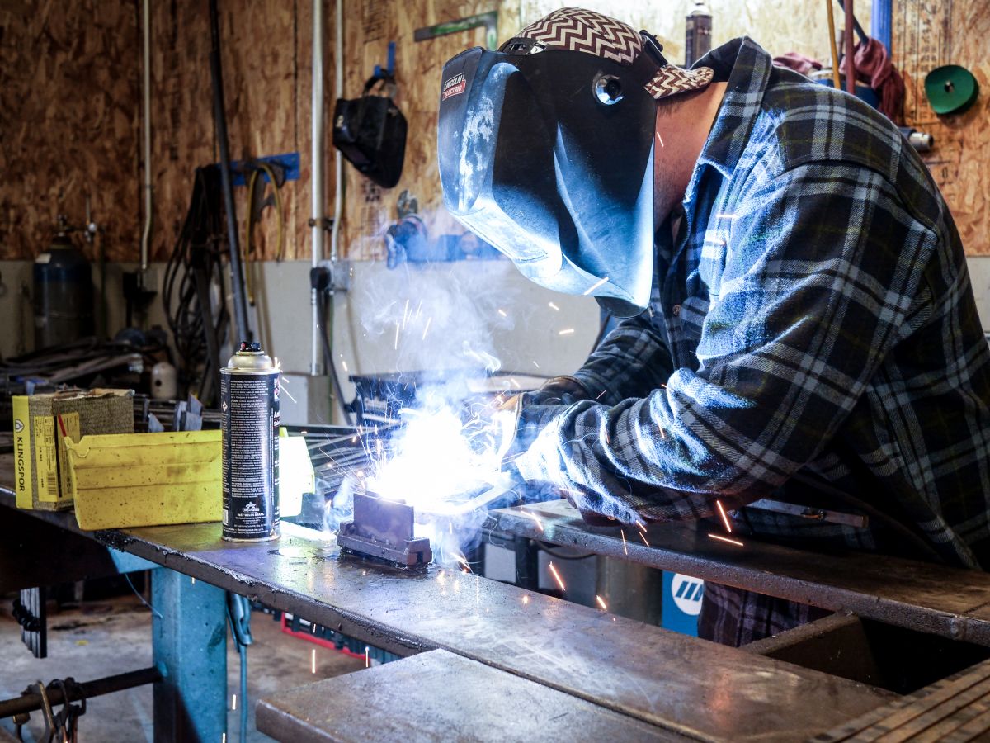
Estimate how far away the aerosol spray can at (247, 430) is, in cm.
174.5
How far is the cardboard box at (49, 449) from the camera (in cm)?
201.0
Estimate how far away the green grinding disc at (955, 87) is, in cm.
331.4
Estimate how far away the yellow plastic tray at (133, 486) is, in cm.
188.5
